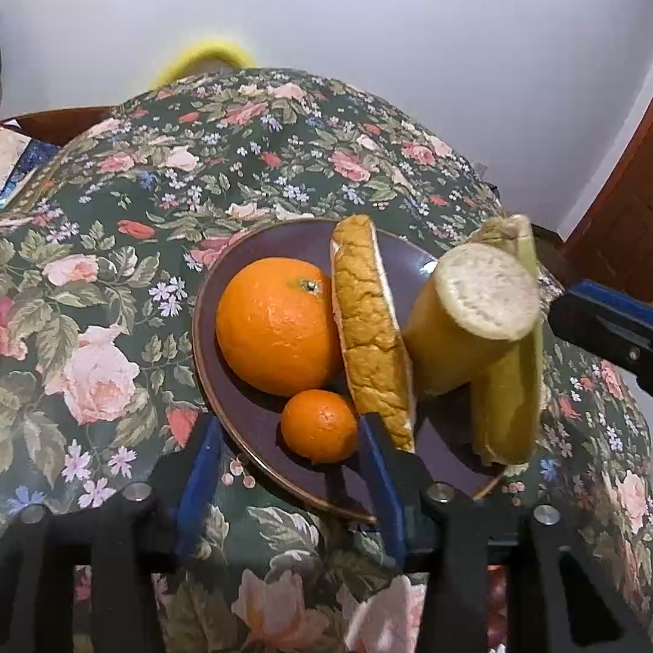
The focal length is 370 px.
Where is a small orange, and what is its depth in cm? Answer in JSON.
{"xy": [319, 425], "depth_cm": 13.3}
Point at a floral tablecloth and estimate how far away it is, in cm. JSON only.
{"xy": [63, 326], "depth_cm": 15.0}
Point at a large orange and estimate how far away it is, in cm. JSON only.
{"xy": [275, 326], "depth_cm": 14.0}
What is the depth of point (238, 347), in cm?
14.5
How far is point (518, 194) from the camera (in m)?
1.62
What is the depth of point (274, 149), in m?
0.36
